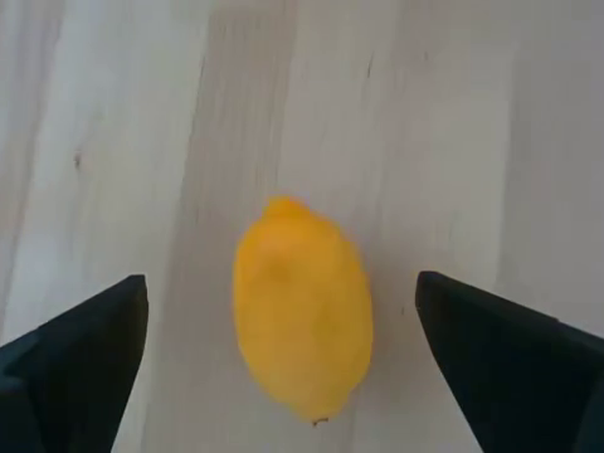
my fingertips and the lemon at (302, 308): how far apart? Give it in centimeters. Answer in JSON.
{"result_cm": 2.2}
